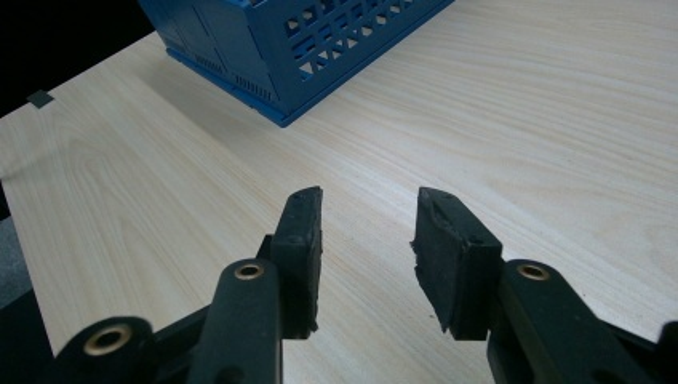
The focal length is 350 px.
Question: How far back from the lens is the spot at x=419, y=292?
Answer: 174 mm.

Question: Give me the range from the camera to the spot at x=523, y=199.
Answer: Estimated at 194 mm.

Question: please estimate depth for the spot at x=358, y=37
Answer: The camera is 293 mm from the spot at x=358, y=37.

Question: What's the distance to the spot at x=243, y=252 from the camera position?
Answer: Looks like 212 mm.

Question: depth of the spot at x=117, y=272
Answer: Roughly 222 mm from the viewpoint.

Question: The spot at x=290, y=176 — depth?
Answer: About 244 mm.

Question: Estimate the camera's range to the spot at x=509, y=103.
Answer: Somewhere near 245 mm.

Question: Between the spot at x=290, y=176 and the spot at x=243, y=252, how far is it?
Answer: 62 mm

